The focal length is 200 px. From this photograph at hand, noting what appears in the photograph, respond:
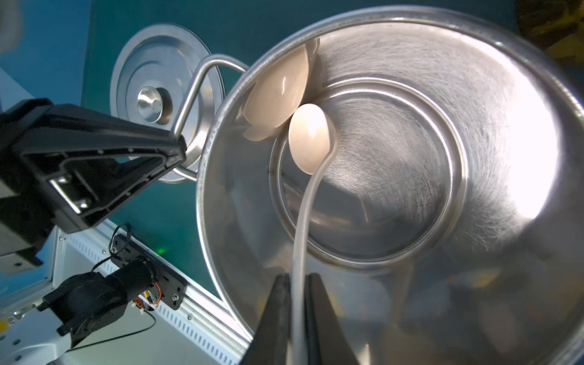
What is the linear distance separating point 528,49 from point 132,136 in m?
0.238

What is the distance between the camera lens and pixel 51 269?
1.811 feet

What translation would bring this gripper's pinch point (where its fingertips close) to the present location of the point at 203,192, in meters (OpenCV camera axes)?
(-0.073, -0.035, 0.071)

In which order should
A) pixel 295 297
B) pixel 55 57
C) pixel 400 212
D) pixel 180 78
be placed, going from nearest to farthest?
pixel 295 297 → pixel 400 212 → pixel 180 78 → pixel 55 57

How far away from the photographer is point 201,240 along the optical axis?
17.2 cm

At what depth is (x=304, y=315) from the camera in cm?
7.4

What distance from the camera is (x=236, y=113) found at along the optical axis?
16.4 cm

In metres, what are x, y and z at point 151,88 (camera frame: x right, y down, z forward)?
(-0.242, -0.134, 0.352)

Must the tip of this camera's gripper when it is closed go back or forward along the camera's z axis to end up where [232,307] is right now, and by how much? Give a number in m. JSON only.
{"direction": "forward", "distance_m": 0.080}

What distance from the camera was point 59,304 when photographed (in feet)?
1.009

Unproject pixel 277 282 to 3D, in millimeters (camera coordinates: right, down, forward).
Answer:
(-6, 42, 84)

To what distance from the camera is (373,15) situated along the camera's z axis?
0.378ft

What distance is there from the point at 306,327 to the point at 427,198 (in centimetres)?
27.1

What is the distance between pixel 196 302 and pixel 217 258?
0.322 m

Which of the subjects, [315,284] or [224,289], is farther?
[224,289]

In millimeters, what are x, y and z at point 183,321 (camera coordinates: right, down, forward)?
(-231, 295, 435)

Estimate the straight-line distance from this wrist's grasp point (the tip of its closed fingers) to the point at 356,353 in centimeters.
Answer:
20.7

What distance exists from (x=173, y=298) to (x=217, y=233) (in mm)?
342

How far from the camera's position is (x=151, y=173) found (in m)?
0.155

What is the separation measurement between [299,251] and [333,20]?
0.122m

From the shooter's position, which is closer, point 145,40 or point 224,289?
point 224,289

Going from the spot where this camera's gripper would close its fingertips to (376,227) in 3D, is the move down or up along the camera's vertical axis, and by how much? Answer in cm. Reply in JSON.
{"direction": "down", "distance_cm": 2.5}

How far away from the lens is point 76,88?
1.416ft

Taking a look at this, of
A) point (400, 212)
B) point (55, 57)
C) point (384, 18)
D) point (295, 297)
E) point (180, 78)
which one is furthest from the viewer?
point (55, 57)

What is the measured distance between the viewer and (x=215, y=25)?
12.95 inches

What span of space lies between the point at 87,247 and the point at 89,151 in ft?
1.824

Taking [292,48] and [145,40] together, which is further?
[145,40]
